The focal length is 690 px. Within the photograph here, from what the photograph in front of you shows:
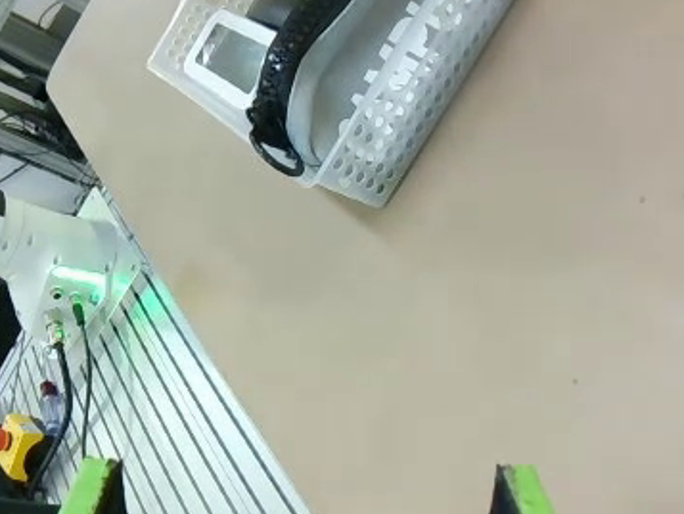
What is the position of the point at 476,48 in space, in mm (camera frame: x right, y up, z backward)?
(94, 142, -458)

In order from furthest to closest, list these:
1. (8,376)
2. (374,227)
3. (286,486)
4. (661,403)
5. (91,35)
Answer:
(8,376)
(91,35)
(286,486)
(374,227)
(661,403)

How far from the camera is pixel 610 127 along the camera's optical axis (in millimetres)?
384

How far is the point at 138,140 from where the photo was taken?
740mm

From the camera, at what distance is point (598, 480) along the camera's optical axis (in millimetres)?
330

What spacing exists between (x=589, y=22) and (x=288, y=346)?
30.6cm

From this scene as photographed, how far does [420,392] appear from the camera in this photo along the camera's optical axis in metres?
0.418

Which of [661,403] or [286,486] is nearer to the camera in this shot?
[661,403]

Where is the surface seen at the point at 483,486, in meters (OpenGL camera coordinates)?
(0.081, -0.128, -0.372)

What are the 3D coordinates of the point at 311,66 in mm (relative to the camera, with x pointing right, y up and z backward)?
(-18, 123, -436)

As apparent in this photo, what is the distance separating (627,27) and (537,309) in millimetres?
183

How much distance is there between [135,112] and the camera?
2.505 ft

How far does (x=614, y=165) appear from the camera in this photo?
0.376 metres

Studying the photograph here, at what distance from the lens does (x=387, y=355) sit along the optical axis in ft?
1.452

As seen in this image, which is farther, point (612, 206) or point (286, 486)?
point (286, 486)

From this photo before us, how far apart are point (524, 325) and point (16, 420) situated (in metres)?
0.833

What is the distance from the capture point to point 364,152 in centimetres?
43.9

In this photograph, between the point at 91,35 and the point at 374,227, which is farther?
the point at 91,35

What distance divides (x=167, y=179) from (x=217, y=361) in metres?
0.218

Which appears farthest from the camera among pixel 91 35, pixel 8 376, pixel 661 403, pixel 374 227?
pixel 8 376

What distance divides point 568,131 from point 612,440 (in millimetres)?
182

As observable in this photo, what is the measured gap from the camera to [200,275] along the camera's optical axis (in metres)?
0.596

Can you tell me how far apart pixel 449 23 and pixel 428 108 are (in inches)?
2.31
